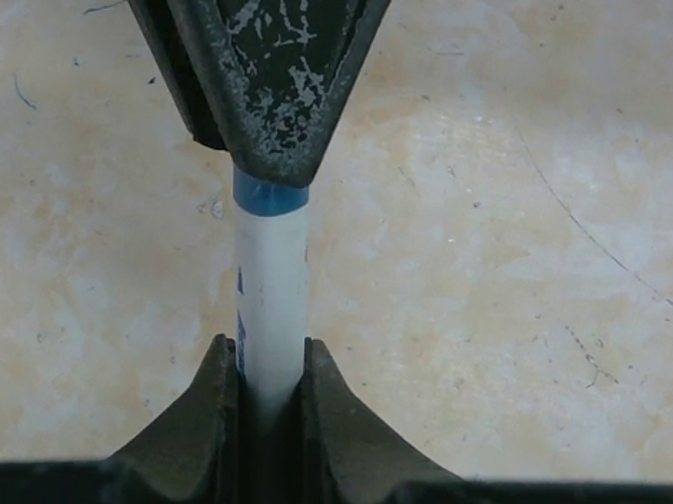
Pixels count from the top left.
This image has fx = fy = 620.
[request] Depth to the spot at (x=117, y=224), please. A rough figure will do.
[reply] ~26 cm.
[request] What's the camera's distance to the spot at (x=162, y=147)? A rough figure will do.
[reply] ~26 cm.
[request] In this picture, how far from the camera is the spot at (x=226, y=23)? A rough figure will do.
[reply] ~8 cm.
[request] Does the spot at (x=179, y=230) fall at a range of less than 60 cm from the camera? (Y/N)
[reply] Y.
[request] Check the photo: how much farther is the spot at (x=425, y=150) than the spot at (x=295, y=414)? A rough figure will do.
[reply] ~16 cm.
